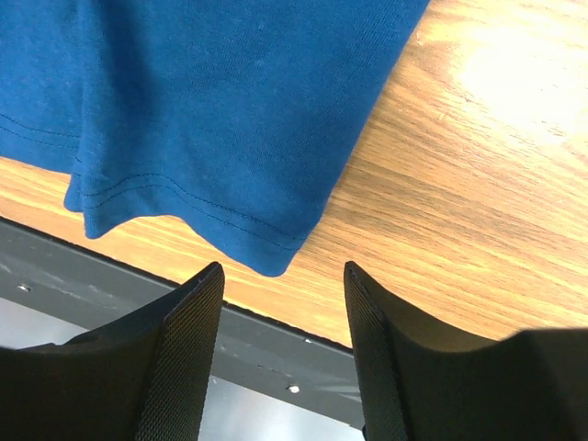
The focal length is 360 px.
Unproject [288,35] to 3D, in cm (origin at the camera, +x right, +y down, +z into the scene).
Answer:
(-0.3, -5.7, 11.0)

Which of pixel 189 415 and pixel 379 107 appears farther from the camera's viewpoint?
pixel 379 107

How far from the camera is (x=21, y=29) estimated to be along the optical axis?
13.3 centimetres

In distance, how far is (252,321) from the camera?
25.0 centimetres

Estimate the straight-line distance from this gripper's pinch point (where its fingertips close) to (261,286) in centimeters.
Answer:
7.4

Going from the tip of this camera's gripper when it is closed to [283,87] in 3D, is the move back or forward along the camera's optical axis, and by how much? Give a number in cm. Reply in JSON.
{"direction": "back", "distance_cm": 2.6}

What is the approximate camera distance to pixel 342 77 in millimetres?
114

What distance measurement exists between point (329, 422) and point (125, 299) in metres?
0.227

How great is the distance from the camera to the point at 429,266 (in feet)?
0.567

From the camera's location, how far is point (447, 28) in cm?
10.3

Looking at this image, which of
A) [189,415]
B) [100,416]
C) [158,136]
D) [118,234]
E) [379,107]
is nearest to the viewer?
[100,416]

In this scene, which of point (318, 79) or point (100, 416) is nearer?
point (100, 416)

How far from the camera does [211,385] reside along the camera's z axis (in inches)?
14.17

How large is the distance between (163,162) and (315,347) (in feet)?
0.552

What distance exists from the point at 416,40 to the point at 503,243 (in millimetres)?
93

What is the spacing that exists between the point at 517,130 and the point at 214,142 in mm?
110

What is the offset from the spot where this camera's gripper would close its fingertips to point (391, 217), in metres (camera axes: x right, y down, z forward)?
(0.048, -0.022, 0.008)

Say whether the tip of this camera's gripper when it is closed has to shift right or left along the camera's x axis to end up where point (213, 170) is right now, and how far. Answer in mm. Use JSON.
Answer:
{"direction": "left", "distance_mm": 30}

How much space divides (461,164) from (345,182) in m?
0.044

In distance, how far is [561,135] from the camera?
116mm

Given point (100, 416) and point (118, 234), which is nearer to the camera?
point (100, 416)

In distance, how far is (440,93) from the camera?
11.6 cm

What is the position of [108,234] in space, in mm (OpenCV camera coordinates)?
(-115, 8, 220)

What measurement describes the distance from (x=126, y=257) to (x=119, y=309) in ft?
0.257

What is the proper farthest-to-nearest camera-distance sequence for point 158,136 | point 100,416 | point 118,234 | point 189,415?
point 118,234 → point 158,136 → point 189,415 → point 100,416

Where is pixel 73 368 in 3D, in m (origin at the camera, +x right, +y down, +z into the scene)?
(-0.032, 0.021, 0.052)

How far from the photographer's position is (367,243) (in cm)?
17.2
